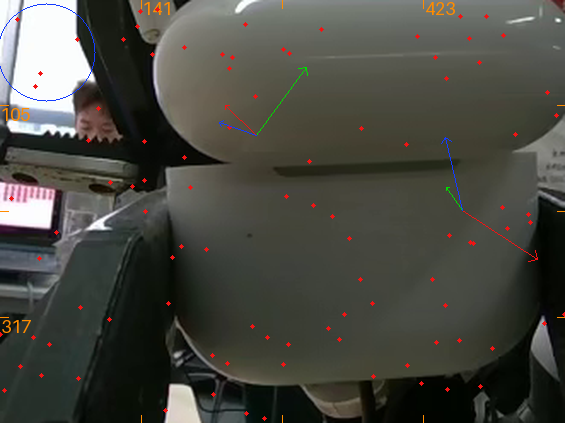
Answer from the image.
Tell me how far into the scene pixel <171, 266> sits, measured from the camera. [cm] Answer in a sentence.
The camera is 9.7cm from pixel <171, 266>.
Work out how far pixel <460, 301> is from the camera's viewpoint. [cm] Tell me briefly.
Looks like 9.1cm.
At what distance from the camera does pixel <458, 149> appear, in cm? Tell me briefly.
Close to 8.5cm.
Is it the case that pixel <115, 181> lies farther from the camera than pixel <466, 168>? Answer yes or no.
Yes
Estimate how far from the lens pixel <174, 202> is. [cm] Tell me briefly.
9.6cm from the camera.
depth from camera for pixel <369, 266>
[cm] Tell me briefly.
9.1cm, roughly.
